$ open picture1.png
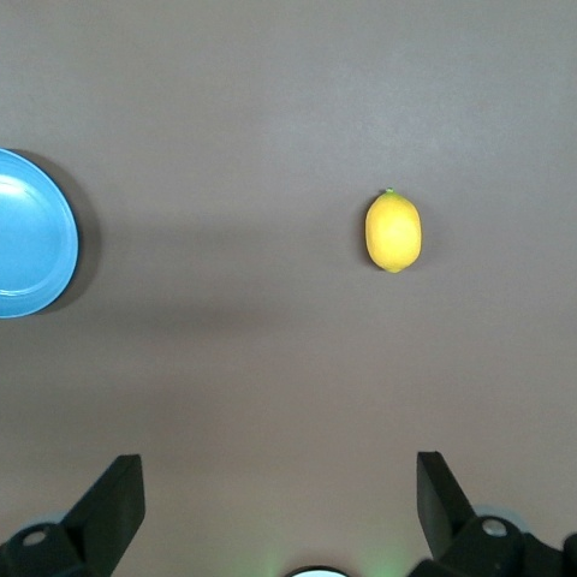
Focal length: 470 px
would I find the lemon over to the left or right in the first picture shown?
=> right
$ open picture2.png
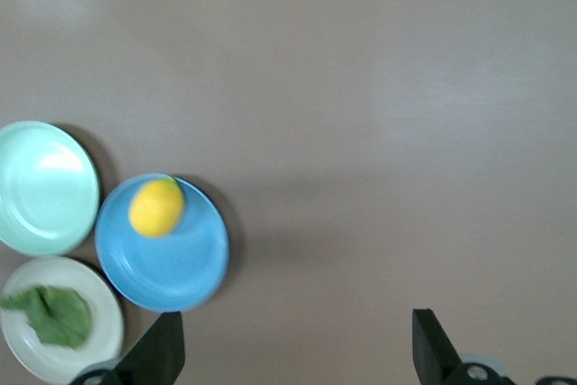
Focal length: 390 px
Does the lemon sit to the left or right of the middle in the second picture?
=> left
